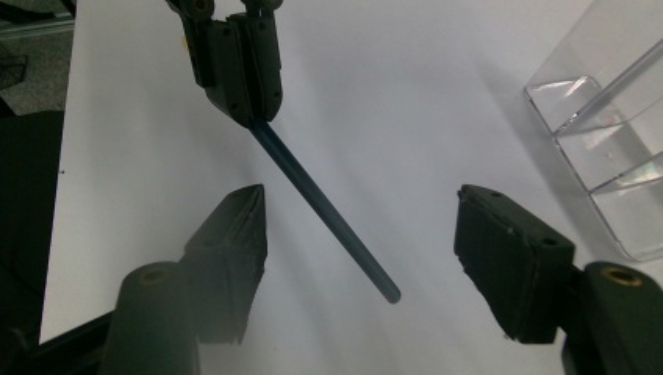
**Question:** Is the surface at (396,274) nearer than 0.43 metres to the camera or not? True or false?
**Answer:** True.

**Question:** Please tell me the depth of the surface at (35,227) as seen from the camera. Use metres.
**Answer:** Roughly 0.289 metres.

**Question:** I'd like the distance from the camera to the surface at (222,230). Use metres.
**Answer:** Roughly 0.075 metres.

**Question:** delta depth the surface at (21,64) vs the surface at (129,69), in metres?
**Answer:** Roughly 0.827 metres.

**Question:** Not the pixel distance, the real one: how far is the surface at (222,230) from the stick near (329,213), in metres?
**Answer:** Roughly 0.053 metres.

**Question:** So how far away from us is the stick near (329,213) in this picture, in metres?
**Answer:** Roughly 0.123 metres.

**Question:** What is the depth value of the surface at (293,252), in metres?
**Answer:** Roughly 0.177 metres.

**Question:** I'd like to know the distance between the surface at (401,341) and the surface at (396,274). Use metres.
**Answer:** Roughly 0.032 metres.

